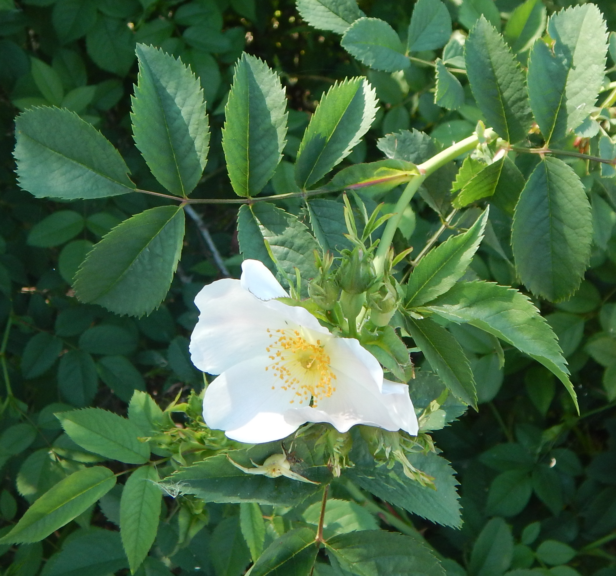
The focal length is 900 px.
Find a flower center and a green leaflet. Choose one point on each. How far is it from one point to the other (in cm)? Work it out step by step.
Flower center: at (300, 366), depth ≈ 19.6 cm
Green leaflet: at (170, 120), depth ≈ 20.4 cm
Gap across the image ≈ 6.3 cm
Depth gap = 20.4 - 19.6 = 0.8 cm
Total distance = √(gap across the image² + depth gap²) = √(6.3² + 0.8²) = 6.4 cm
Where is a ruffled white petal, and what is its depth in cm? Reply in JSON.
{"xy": [249, 403], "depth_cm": 18.8}
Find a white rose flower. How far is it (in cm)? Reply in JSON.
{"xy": [284, 365], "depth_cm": 19.5}
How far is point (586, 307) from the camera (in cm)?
27.7
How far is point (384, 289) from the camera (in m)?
0.177
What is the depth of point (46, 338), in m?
0.284
